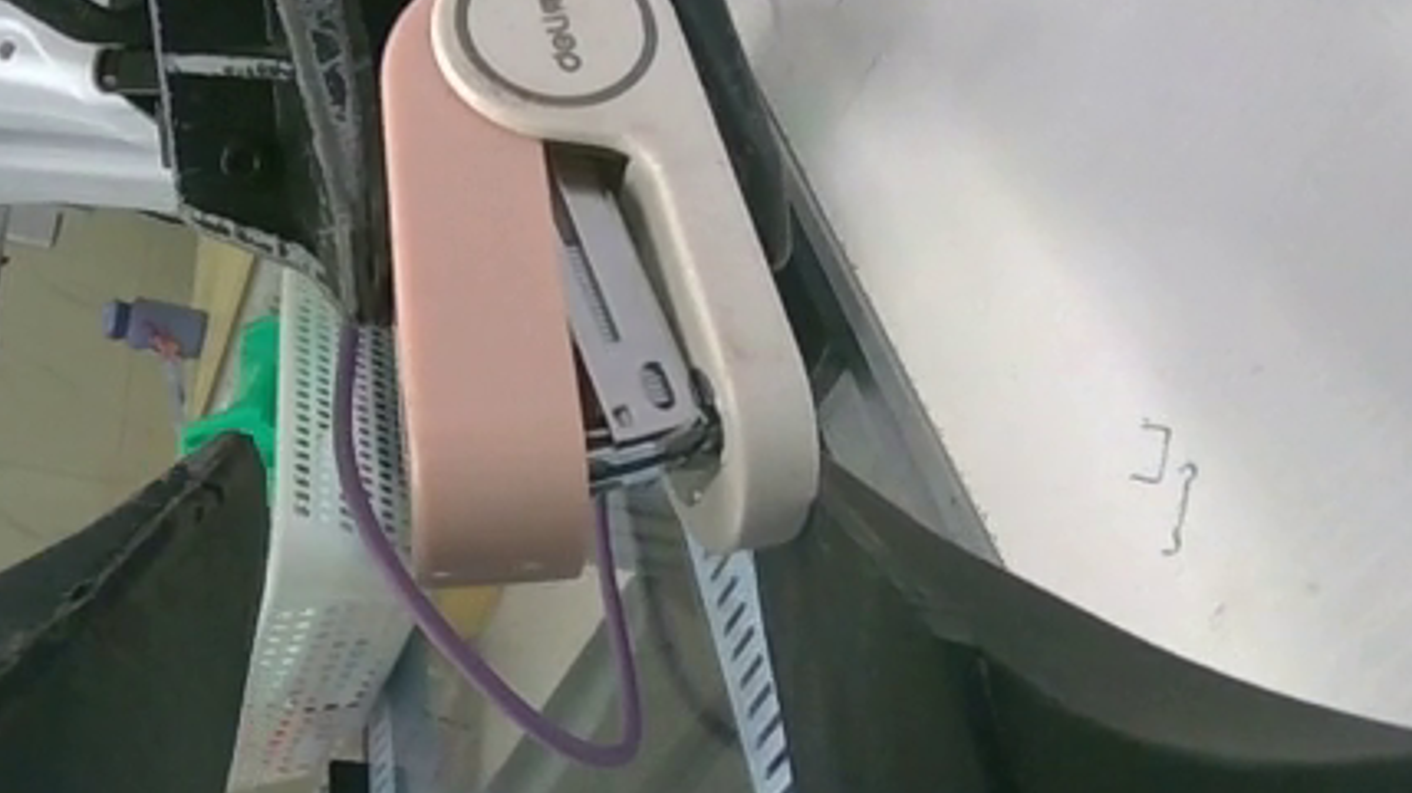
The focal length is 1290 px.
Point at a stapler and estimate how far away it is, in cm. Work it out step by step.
Position in the image: (594, 337)
Opposite edges: (392, 270), (759, 237)
Size in the image = sqrt((759 - 392)**2 + (270 - 237)**2) = 368 px
Physical size ~ 3.5 cm
Depth = focal length * physical size / size in the image = 1290 * 3.5 / 368 = 12.3 cm
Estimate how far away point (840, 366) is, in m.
0.410
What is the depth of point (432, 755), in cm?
69.2
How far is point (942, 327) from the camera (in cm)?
36.6
